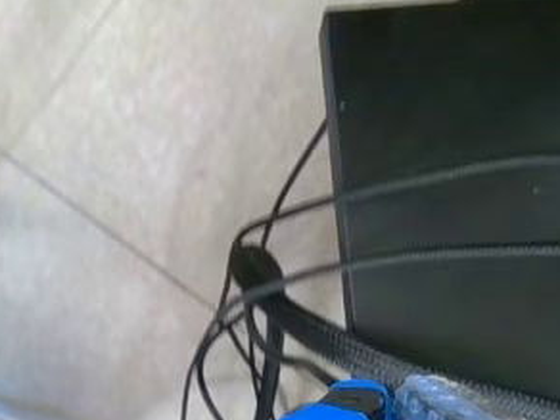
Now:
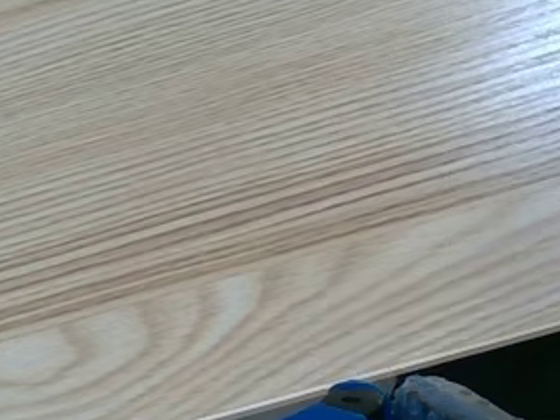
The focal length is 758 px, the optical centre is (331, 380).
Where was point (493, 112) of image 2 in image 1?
out of view
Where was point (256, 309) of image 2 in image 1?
out of view
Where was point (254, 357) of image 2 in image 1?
out of view
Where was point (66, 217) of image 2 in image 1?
out of view
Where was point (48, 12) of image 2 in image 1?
out of view
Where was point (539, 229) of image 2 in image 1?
out of view
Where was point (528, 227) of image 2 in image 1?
out of view
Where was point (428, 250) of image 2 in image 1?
out of view
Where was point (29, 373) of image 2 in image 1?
out of view
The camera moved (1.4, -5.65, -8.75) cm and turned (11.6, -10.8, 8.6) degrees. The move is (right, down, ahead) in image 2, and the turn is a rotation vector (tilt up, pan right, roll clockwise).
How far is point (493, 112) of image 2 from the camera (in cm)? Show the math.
In image 1: out of view, so can't triangulate
Estimated depth ≈ 19.4 cm
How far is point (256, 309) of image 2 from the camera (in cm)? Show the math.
In image 1: out of view, so can't triangulate
Estimated depth ≈ 19.5 cm
